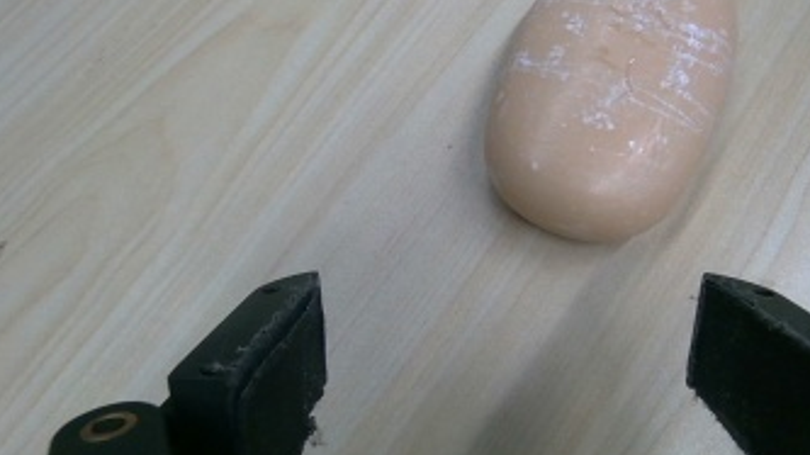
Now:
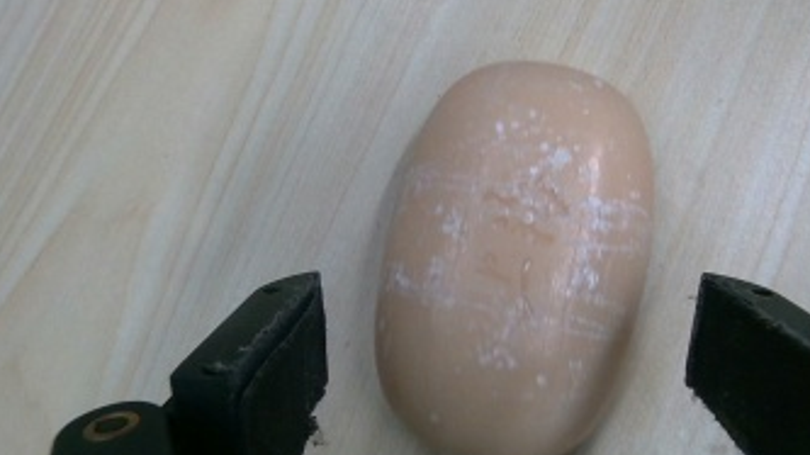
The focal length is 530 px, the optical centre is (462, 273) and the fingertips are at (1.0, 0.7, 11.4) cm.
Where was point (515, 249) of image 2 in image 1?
[624, 47]
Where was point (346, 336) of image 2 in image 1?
[448, 141]
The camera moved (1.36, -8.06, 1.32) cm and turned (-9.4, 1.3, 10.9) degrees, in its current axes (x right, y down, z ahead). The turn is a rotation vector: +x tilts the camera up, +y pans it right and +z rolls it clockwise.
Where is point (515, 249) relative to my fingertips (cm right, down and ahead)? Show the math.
In image 1: (624, 47)
Lens distortion: small
Corrected for the turn = (624, 47) rotated by (9.4, -1.3, -10.9) degrees = (567, -91)
Parallax in y = -91 - 249 = -340 px
Pixels from centre = -91 - 273 = -364 px
Depth = (focal length × move down - pixels from centre × move ahead) / parallax = (530 × (-8.06) - (-364) × 1.32) / (-340) = (-4271.8 - (-480.48)) / (-340) = -3791.32 / (-340) = 11.2 cm
Right of the camera = (x - centre x) × depth / focal length = (515 - 462) × 11.2 / 530 = 1.1 cm
Down from the camera = (y - centre y) × depth / focal length = (249 - 273) × 11.2 / 530 = -0.5 cm
Offset = (right, down, depth) - fingertips = (1.1, -0.5, 11.2) - (1.0, 0.7, 11.4) = (0.1, -1.2, -0.2) cm
Between the fingers? maybe
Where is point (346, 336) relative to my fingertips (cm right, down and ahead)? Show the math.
In image 1: (448, 141)
Lens distortion: small
Corrected for the turn = (448, 141) rotated by (9.4, -1.3, -10.9) degrees = (400, 51)
Parallax in y = 51 - 336 = -285 px
Pixels from centre = 51 - 273 = -222 px
Depth = (focal length × move down - pixels from centre × move ahead) / parallax = (530 × (-8.06) - (-222) × 1.32) / (-285) = (-4271.8 - (-293.04)) / (-285) = -3978.76 / (-285) = 14.0 cm
Right of the camera = (x - centre x) × depth / focal length = (346 - 462) × 14.0 / 530 = -3.1 cm
Down from the camera = (y - centre y) × depth / focal length = (336 - 273) × 14.0 / 530 = 1.7 cm
Offset = (right, down, depth) - fingertips = (-3.1, 1.7, 14.0) - (1.0, 0.7, 11.4) = (-4.1, 1.0, 2.6) cm
Between the fingers? no
